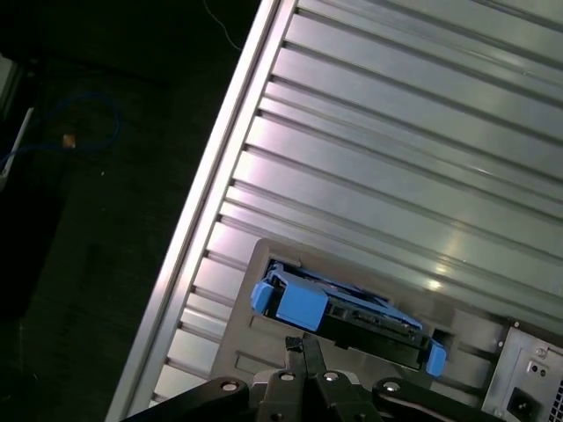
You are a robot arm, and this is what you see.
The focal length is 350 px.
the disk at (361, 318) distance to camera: 8.3 in
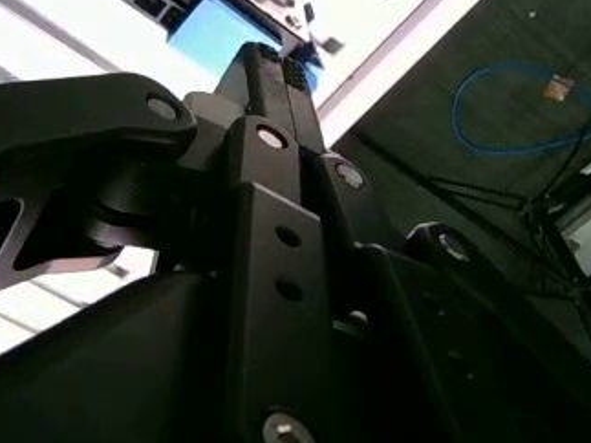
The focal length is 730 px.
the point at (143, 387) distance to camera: 2.9 in
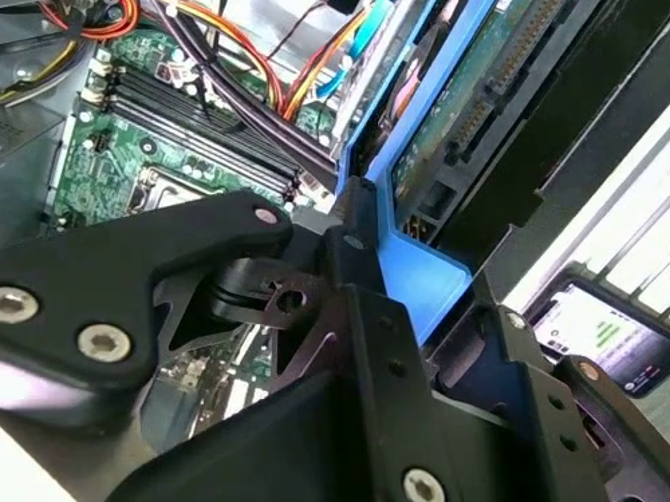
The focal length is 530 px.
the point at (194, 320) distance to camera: 4.1 in
